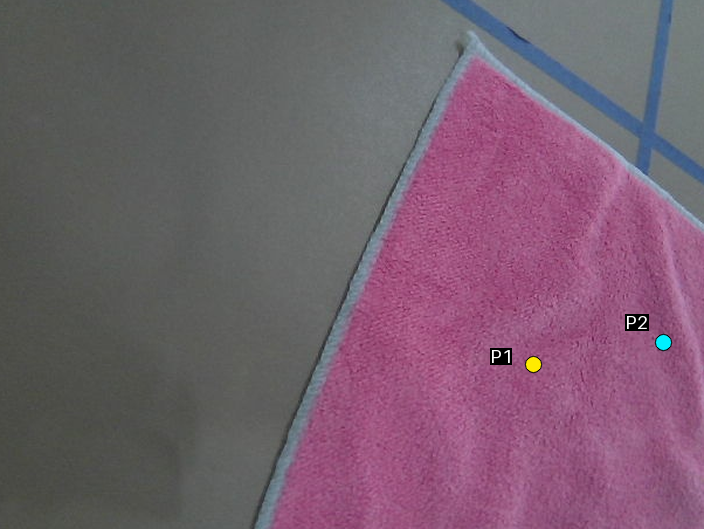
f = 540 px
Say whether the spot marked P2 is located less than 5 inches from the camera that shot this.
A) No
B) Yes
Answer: A) No
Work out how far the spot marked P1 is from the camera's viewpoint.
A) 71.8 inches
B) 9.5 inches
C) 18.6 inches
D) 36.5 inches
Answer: B) 9.5 inches
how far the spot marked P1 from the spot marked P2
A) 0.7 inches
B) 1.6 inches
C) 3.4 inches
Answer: C) 3.4 inches
